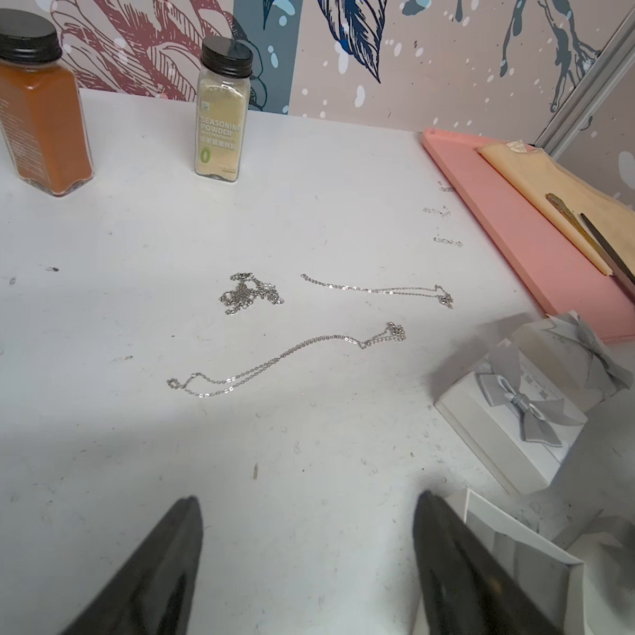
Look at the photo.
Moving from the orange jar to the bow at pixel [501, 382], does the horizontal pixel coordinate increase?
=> yes
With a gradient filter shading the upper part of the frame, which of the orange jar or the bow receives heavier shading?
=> the orange jar
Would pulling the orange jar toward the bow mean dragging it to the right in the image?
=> yes
